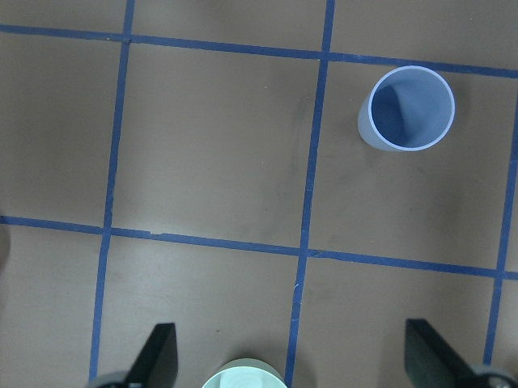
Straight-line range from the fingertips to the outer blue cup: 13.6 inches.
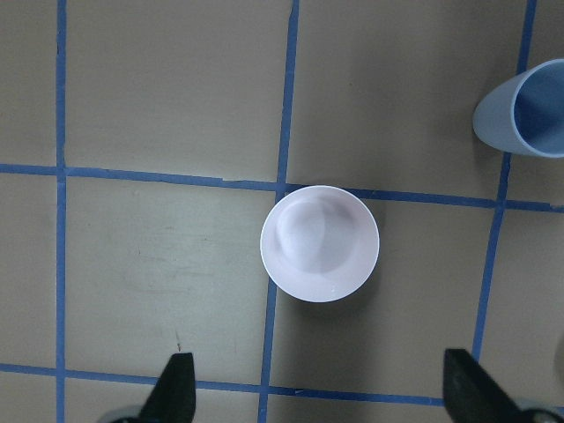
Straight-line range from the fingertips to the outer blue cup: 11.2 inches.
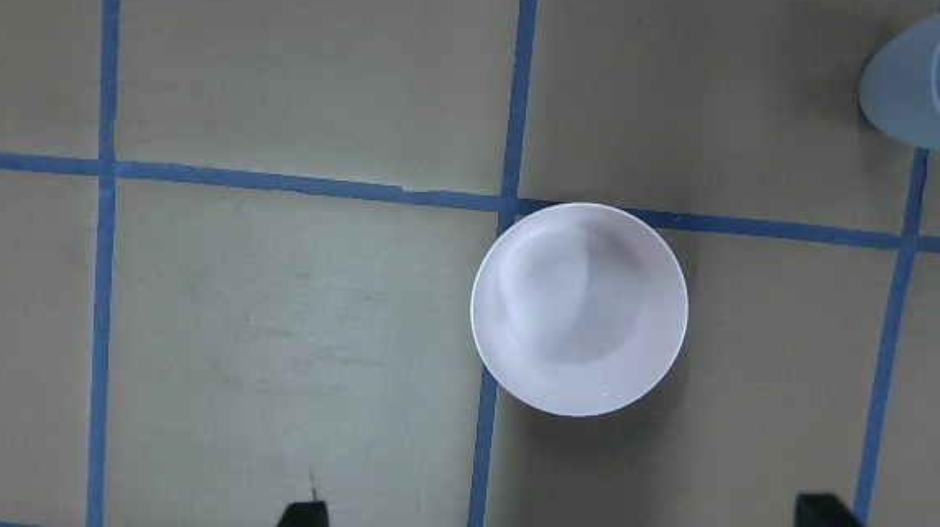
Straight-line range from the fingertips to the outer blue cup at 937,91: 11.4 inches.
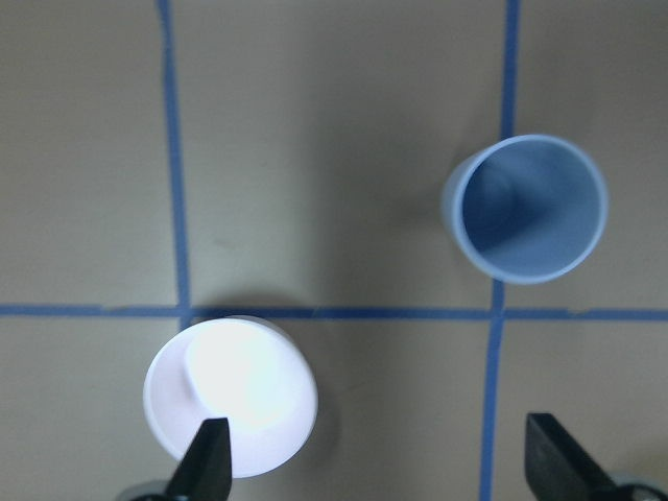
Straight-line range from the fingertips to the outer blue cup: 9.2 inches.
